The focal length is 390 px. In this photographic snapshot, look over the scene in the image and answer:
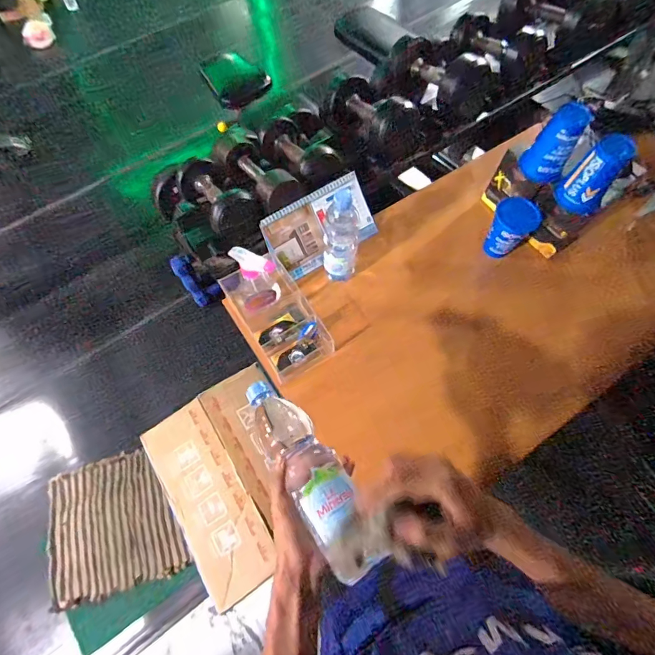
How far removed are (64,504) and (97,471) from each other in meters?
0.15

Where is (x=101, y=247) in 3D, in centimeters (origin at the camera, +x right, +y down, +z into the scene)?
(-118.2, -41.6, 203.8)

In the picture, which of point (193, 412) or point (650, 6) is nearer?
point (193, 412)

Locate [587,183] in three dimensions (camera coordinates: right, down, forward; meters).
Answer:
(0.478, -0.266, 0.718)

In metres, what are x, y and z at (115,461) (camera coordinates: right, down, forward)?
(-0.831, 0.525, 1.530)

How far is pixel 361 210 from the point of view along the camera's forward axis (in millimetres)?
900

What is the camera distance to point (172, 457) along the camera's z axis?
0.78 metres

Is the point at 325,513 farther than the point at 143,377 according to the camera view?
No

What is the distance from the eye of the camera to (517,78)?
110.8 centimetres

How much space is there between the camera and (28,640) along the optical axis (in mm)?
1356

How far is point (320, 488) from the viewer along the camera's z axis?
40.2 centimetres

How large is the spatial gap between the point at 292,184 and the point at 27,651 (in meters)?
1.81

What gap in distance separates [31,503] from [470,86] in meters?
2.10

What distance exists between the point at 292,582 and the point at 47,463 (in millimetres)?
1677

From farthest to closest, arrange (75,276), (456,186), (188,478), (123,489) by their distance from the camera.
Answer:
(75,276)
(123,489)
(456,186)
(188,478)

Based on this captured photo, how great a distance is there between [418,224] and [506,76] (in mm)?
554

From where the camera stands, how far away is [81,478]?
151.3 centimetres

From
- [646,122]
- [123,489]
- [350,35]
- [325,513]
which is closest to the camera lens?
[325,513]

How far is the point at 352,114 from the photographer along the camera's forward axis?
1.01 m

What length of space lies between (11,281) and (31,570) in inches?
55.13

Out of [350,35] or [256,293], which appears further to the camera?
[350,35]

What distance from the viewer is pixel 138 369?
5.845 feet

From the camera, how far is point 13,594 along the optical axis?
1400 millimetres
